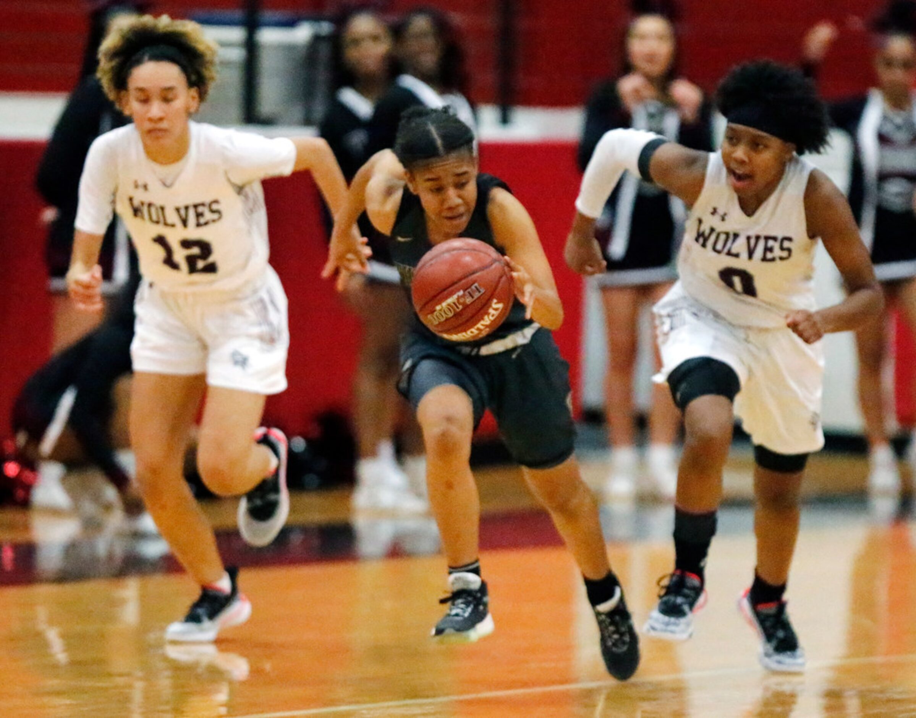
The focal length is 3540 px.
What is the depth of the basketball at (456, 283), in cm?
996.9
